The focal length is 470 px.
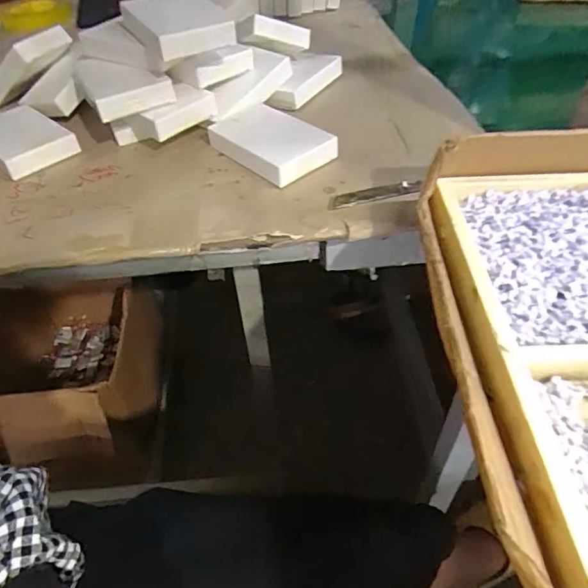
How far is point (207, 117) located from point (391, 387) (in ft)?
2.746

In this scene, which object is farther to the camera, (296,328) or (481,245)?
(296,328)

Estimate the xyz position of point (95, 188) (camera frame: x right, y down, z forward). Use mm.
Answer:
(-185, -98, 437)

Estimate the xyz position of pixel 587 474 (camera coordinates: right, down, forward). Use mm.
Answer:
(134, 82, 215)

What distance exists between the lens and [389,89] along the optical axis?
54.9cm

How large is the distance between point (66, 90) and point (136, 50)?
119 millimetres

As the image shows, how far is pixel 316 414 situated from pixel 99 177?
2.718ft

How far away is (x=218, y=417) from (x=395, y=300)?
21.38 inches

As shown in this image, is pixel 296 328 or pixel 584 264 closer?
pixel 584 264

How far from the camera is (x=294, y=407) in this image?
115.0 cm

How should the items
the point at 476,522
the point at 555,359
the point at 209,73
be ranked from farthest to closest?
the point at 476,522 → the point at 209,73 → the point at 555,359

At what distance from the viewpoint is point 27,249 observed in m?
0.371

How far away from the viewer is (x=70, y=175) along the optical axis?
457 mm

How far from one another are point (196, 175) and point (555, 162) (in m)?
0.301

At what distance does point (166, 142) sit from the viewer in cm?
47.1

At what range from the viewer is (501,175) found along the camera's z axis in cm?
35.3

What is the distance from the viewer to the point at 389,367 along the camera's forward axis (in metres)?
1.170

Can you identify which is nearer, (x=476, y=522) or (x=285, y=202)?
(x=285, y=202)

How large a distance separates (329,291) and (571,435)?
1105 mm

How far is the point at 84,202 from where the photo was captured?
422 millimetres

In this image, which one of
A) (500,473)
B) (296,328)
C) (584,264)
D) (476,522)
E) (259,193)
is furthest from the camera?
(296,328)

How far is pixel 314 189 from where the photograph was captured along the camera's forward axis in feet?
1.350

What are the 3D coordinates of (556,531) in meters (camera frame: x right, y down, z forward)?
(0.111, 0.100, 0.199)
